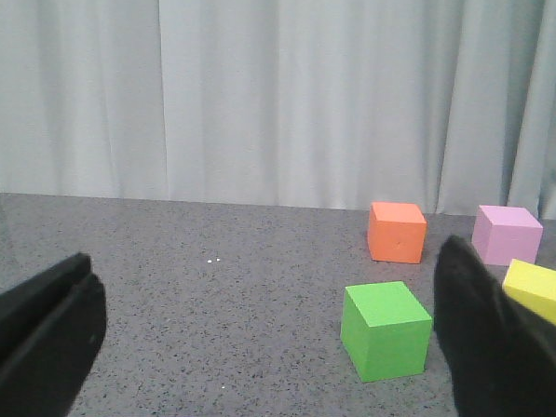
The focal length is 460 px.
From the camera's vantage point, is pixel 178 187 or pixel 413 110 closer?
pixel 413 110

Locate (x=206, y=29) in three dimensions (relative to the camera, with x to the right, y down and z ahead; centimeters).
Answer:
(-10.5, -26.3, 66.4)

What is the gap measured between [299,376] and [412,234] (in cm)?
25.2

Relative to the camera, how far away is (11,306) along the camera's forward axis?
0.069m

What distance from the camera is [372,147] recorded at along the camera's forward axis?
2.344ft

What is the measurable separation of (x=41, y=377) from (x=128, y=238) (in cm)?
59.8

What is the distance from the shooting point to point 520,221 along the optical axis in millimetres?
595

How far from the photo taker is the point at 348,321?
44.4 centimetres

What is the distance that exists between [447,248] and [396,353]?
1.131ft

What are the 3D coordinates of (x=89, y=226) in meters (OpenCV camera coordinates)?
(-0.275, 0.026, 0.675)

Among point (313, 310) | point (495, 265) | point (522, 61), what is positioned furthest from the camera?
point (522, 61)

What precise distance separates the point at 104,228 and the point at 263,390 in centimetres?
38.1

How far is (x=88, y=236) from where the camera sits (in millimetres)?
649

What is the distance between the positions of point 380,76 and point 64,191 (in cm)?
54.8

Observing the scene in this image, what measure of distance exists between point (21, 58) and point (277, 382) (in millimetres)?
615

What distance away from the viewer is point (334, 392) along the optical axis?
409 mm

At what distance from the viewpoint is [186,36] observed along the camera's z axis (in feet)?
2.189

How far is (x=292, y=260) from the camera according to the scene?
605 millimetres

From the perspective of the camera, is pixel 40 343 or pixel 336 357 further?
pixel 336 357

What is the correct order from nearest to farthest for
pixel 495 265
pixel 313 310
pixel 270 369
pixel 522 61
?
pixel 270 369 → pixel 313 310 → pixel 495 265 → pixel 522 61

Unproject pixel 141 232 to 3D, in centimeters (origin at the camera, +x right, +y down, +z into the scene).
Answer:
(-19.8, 3.4, 66.5)

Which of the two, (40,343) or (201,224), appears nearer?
(40,343)

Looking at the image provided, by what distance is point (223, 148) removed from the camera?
731 mm
